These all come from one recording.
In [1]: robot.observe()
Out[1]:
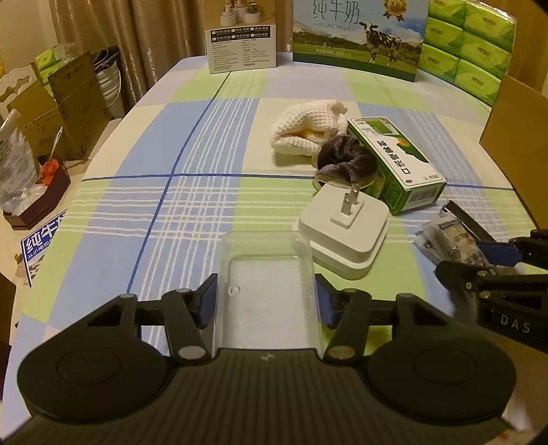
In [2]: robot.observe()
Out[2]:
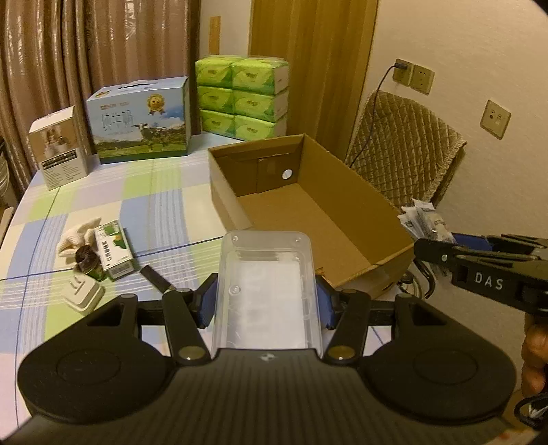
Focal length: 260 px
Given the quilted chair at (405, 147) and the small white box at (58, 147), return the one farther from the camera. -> the quilted chair
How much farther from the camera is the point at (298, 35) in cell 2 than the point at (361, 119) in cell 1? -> 0.417 m
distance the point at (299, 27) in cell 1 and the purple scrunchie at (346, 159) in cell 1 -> 0.385 m
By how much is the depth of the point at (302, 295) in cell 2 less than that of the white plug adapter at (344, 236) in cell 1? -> 0.033 m
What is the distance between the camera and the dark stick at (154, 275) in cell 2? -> 0.380 m
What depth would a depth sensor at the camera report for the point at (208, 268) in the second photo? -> 0.412 m
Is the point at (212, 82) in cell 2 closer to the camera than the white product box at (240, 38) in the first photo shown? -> no
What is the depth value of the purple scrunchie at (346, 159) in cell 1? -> 0.203 m
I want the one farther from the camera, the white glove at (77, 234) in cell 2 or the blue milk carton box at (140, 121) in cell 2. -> the blue milk carton box
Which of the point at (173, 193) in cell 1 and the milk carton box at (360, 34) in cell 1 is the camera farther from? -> the milk carton box at (360, 34) in cell 1
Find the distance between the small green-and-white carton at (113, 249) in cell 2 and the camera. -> 0.377 m
